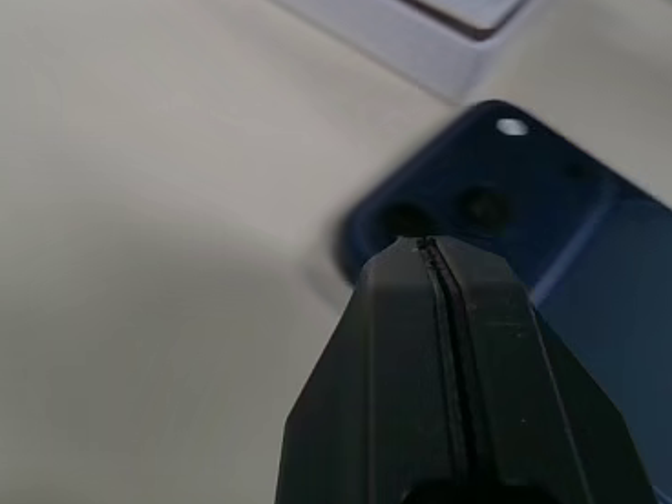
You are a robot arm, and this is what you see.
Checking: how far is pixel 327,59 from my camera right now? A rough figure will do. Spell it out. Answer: two hundred four millimetres
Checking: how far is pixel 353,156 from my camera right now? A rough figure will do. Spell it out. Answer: one hundred eighty-five millimetres
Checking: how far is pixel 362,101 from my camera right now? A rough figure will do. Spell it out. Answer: one hundred ninety-eight millimetres
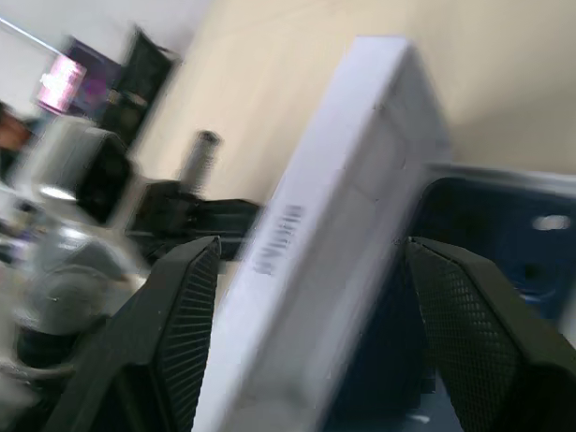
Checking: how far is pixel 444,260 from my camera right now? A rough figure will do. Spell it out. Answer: eighty-two millimetres
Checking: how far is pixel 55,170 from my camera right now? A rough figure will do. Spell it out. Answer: one hundred sixty-four millimetres
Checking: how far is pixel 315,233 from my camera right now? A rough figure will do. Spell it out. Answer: one hundred twenty-five millimetres
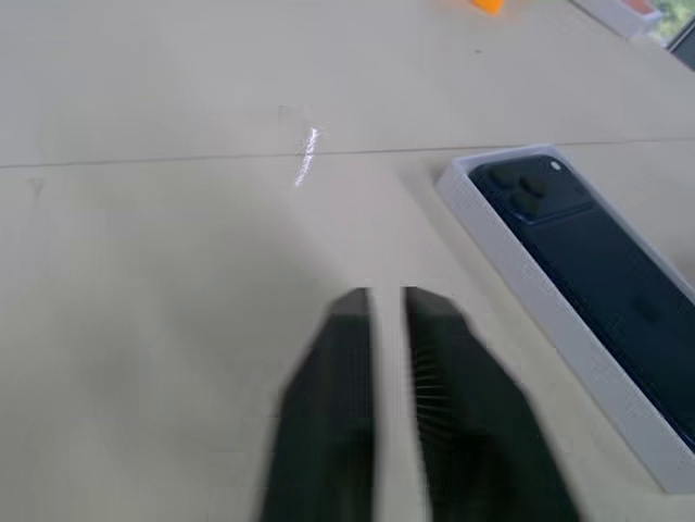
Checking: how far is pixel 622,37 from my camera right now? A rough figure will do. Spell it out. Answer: five hundred twenty-four millimetres
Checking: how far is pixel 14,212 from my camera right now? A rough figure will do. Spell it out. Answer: one hundred fifty-three millimetres
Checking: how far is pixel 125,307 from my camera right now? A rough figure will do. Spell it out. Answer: one hundred forty-four millimetres
